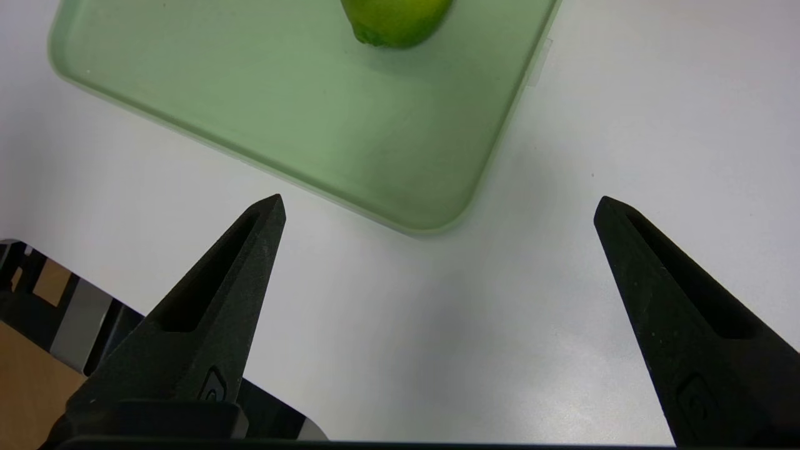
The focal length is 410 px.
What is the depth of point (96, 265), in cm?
32.3
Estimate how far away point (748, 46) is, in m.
0.219
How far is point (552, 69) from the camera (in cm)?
24.4
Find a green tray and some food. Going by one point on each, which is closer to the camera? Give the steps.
Green tray: at (370, 120), depth ≈ 26.9 cm
Food: at (395, 24), depth ≈ 22.4 cm
Depths: 22.4 < 26.9
Answer: food
